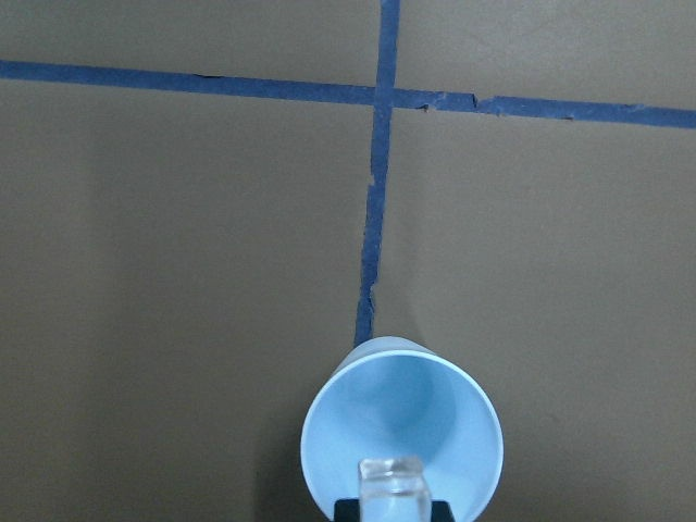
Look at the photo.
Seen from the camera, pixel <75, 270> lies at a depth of 11 inches.
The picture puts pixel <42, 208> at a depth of 11 inches.
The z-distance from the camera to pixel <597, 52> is 10 inches.
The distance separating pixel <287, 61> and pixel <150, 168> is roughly 4 inches.
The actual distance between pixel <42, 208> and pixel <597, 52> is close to 12 inches.
